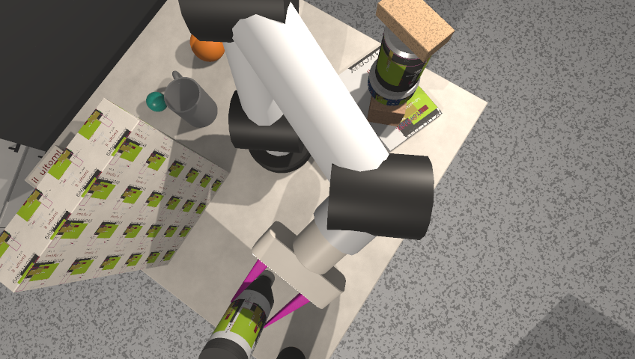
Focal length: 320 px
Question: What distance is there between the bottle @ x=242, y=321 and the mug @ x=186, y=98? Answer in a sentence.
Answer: The direct distance between the bottle @ x=242, y=321 and the mug @ x=186, y=98 works out to 44.9 centimetres.

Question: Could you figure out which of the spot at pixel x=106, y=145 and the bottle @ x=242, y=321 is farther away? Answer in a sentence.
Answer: Depth comparison of the spot at pixel x=106, y=145 and the bottle @ x=242, y=321: the farther is the bottle @ x=242, y=321.

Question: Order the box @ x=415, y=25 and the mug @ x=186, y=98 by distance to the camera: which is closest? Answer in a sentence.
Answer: Between the box @ x=415, y=25 and the mug @ x=186, y=98, the lens is nearest to the box.

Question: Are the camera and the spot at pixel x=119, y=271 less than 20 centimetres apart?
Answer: No

